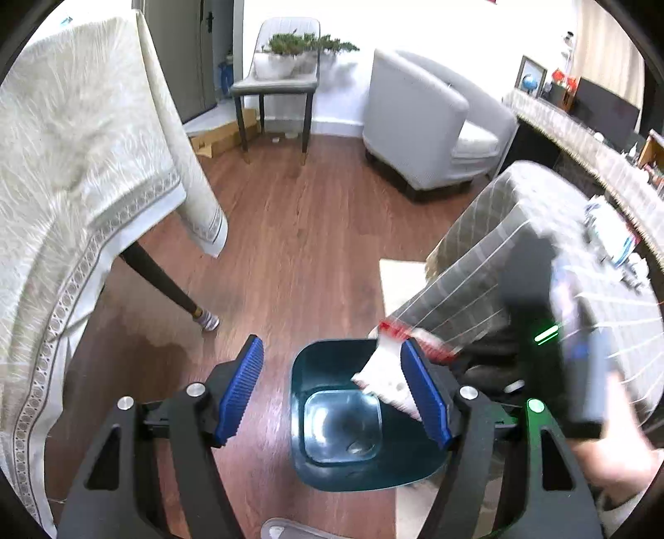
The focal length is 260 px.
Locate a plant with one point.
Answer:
(291,46)

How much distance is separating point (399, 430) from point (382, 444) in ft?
0.24

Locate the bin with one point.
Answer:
(316, 373)

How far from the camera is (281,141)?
1416 mm

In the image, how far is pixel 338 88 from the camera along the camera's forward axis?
1.27m

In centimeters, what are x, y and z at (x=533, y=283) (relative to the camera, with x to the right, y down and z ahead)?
(8.2, 0.4, 7.9)

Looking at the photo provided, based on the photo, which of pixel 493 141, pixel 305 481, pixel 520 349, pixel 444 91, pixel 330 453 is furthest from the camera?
pixel 493 141

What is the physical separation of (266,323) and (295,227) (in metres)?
0.40

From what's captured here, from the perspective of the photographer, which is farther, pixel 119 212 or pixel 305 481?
pixel 305 481

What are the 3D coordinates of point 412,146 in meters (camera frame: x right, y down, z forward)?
(0.339, -0.531, 0.921)

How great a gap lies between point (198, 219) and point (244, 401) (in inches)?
14.39

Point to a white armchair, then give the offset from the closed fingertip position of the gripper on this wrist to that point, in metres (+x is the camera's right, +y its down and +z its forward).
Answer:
(415,125), offset (0.341, -0.633, 0.719)

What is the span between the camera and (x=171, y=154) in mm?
266

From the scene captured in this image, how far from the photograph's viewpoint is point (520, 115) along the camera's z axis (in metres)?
1.02

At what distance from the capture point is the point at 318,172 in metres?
1.19

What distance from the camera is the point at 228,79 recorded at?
1923mm

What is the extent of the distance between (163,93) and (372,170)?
1.17 metres

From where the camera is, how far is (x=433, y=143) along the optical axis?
0.83 m

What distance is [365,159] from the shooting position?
4.351 ft

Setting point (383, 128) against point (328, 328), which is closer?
point (328, 328)
